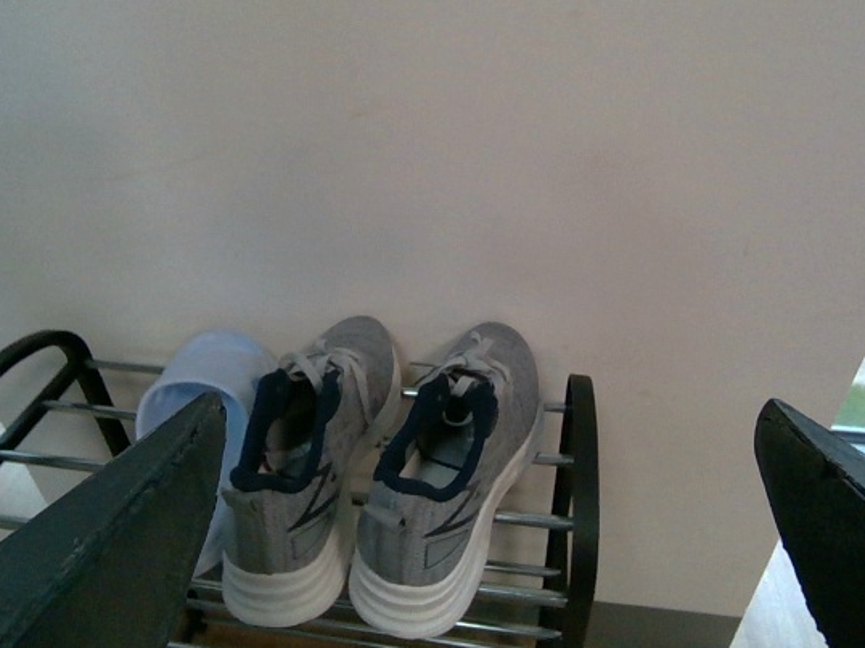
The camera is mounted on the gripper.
<question>Horizontal and vertical move so the jaws point at the grey sneaker at <412, 552>?
A. right by 2.5 centimeters, then up by 27.0 centimeters
B. left by 2.5 centimeters, then down by 27.0 centimeters
C. left by 2.5 centimeters, then up by 27.0 centimeters
D. right by 2.5 centimeters, then down by 27.0 centimeters</question>
<answer>B</answer>
